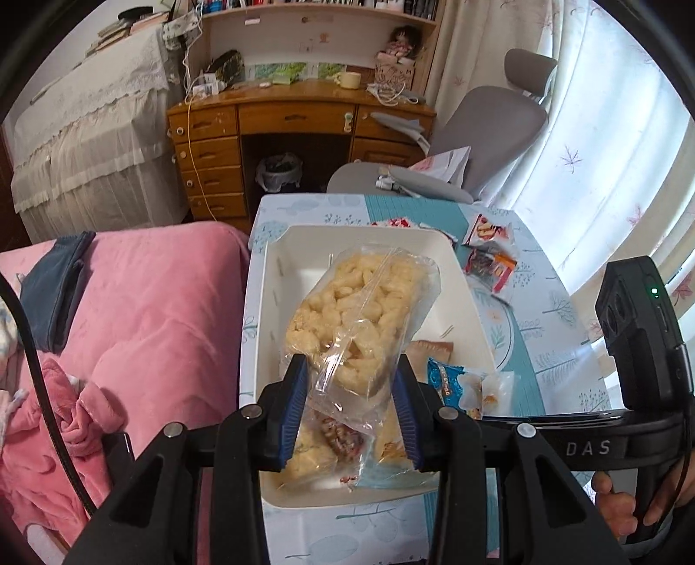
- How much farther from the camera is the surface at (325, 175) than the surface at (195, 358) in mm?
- By about 1106 millimeters.
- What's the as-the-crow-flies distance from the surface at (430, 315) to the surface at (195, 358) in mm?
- roughly 431 millimeters
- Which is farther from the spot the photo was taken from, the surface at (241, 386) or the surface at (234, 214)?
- The surface at (234, 214) is further.
